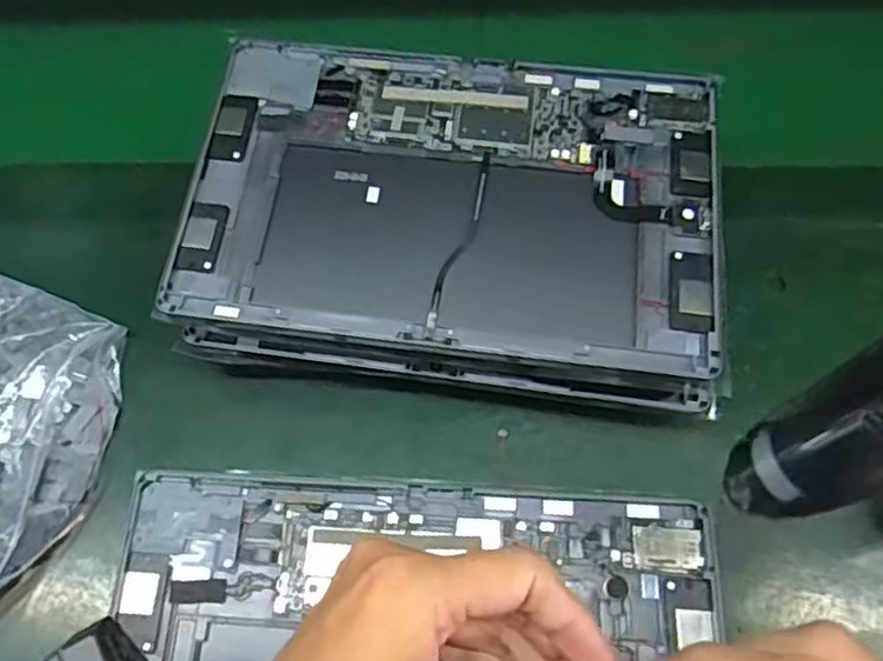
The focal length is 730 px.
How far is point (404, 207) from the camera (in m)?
0.347
